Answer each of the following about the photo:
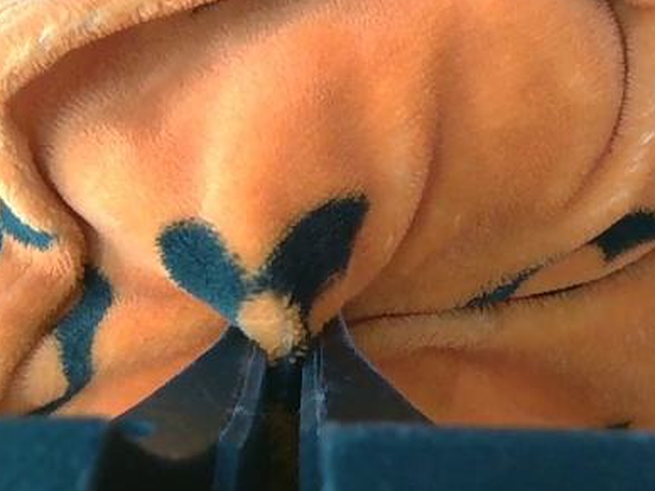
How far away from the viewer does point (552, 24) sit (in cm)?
11.6

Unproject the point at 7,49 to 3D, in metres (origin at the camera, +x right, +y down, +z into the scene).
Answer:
(-0.051, -0.031, 0.102)

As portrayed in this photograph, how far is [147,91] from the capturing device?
11.2cm

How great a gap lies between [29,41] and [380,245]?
6.6cm

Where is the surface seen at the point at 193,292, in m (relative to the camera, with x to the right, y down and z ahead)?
(-0.022, 0.008, 0.109)

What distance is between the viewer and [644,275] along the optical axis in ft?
0.523

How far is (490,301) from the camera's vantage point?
143 mm

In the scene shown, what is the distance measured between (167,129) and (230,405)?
1.99 inches

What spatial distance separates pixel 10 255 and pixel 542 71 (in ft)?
0.346

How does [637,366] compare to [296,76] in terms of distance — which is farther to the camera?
[637,366]

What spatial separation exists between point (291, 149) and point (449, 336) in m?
0.062

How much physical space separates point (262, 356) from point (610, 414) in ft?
0.344

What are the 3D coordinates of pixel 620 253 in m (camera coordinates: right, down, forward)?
(0.065, 0.002, 0.146)

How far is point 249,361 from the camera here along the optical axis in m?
0.101

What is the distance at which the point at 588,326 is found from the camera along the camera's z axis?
0.155 meters

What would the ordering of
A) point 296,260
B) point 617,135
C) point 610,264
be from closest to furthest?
point 296,260 < point 617,135 < point 610,264

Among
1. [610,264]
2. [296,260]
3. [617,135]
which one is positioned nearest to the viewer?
[296,260]

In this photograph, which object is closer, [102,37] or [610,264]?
[102,37]

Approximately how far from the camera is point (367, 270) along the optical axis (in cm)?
11.6

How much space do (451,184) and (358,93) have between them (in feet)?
0.087

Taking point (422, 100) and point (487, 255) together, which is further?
point (487, 255)

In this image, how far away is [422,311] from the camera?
0.140 meters

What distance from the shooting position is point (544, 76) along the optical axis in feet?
0.387
